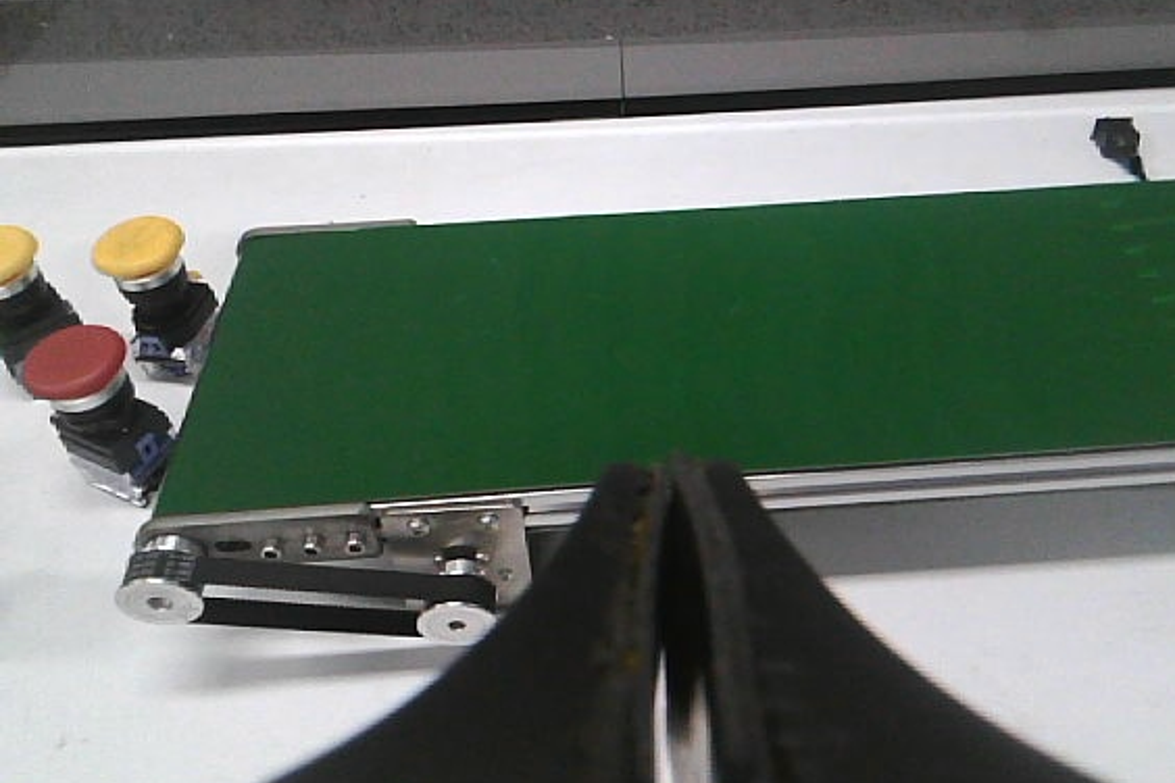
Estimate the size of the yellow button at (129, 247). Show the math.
Actual size: about 3.7 cm
Endpoints: (94, 247), (182, 247)
Size in pixels = 182 - 94 = 88 px
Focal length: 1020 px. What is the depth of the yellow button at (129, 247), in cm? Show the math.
Distance = focal length * actual size / size in pixels = 1020 * 3.7 / 88 = 42.9 cm
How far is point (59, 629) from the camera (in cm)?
40.0
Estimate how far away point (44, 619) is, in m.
0.403
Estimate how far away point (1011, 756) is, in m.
0.065
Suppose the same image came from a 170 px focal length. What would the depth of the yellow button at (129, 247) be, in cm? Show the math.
Distance = focal length * actual size / size in pixels = 170 * 3.7 / 88 = 7.1 cm
